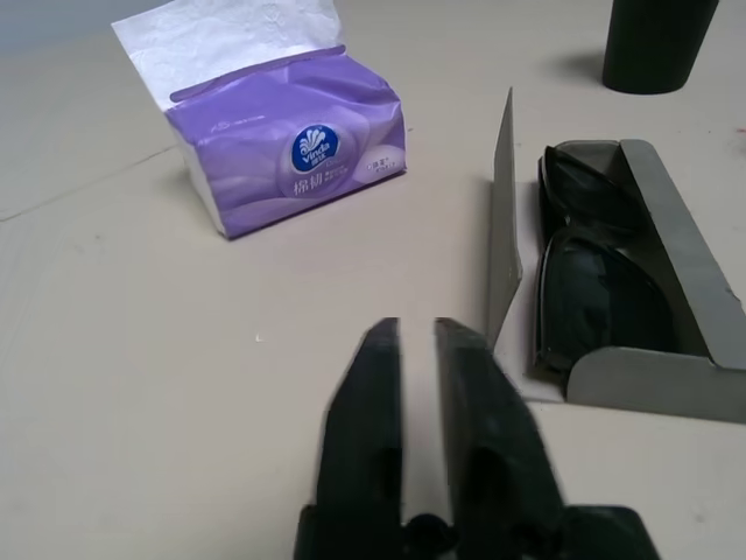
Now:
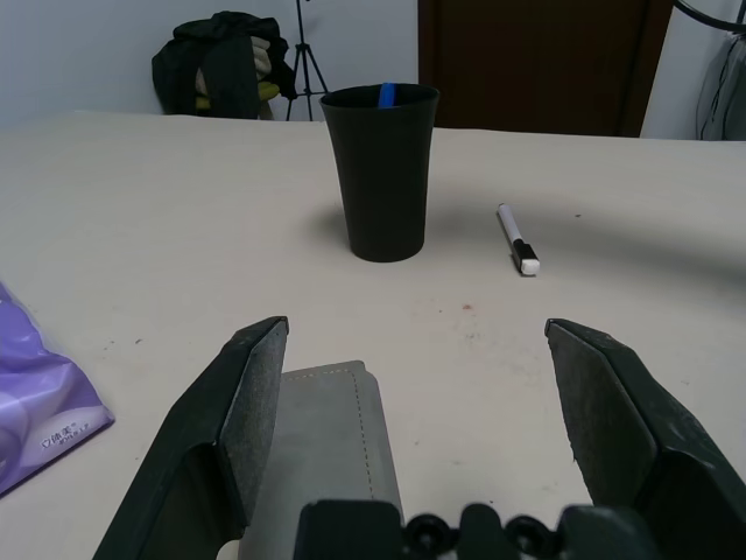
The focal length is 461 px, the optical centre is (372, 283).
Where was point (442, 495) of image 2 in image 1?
[717, 247]
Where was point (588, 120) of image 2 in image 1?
out of view
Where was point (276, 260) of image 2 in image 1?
[525, 88]
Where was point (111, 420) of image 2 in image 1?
[405, 168]
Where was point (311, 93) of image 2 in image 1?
out of view
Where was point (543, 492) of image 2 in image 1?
out of view
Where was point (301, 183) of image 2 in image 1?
[539, 35]
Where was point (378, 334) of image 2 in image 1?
hidden
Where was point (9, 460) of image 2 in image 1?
[349, 168]
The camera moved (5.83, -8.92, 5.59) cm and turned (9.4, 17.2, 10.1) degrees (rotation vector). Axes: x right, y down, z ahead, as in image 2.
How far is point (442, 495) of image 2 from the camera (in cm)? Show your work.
In image 1: (717, 247)
Lens distortion: small
With the camera's turn undone = (717, 247) rotated by (-9.4, -17.2, -10.1) degrees = (532, 283)
Shift in y = 283 − 495 = -212 px
Pixels from centre = 283 − 283 = 0 px
Depth = (focal length × move down − pixels from centre × move ahead) ÷ shift = (461 × (-8.92) − 0 × 5.59) ÷ (-212) = (-4112.12 − 0) ÷ (-212) = -4112.12 ÷ (-212) = 19.4 cm
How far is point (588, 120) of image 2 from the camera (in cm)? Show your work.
In image 1: out of view, so can't triangulate
Depth by eye ≈ 215.6 cm
